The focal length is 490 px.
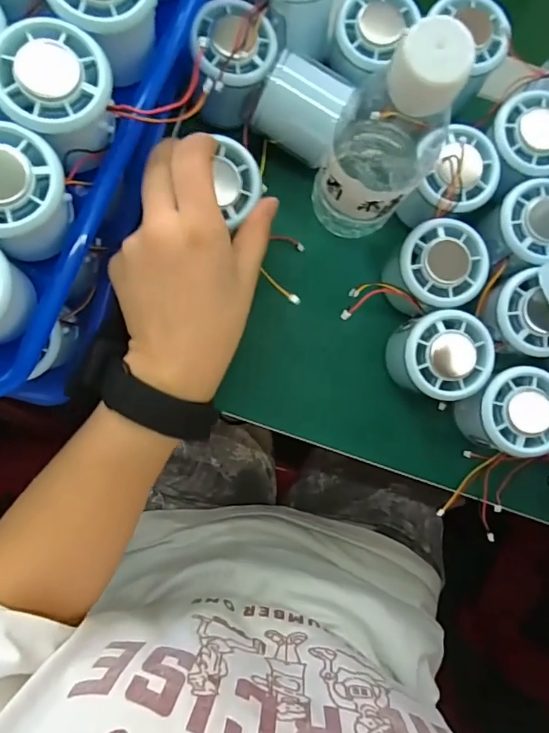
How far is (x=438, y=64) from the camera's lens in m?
0.201

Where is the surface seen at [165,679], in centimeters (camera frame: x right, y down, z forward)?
(-5.7, 16.2, 25.3)

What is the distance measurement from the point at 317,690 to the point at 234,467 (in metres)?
0.280

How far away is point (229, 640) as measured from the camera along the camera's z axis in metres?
0.314

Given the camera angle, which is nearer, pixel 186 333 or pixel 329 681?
pixel 186 333

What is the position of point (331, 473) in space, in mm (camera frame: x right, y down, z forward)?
(66, 124, 572)

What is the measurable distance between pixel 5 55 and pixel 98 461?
0.696 feet

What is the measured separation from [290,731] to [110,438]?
0.587 ft

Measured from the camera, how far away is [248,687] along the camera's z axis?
0.273 metres

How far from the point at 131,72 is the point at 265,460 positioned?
1.367ft

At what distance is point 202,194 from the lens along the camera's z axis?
25.8cm

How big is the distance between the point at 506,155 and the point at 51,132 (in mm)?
281

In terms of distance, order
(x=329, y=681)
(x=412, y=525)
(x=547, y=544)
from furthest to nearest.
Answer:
(x=547, y=544), (x=412, y=525), (x=329, y=681)

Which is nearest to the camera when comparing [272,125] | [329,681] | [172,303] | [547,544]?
[172,303]

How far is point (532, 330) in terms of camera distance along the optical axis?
0.318 metres

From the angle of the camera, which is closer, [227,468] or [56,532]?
[56,532]

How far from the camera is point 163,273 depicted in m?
0.258

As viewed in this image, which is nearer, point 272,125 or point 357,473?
point 272,125

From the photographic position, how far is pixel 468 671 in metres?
0.945

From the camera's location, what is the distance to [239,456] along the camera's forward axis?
0.551 meters

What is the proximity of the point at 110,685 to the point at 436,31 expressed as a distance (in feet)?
1.093

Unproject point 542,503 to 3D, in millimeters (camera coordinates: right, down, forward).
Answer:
(218, 111, 403)

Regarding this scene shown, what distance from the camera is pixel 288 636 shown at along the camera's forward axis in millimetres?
341
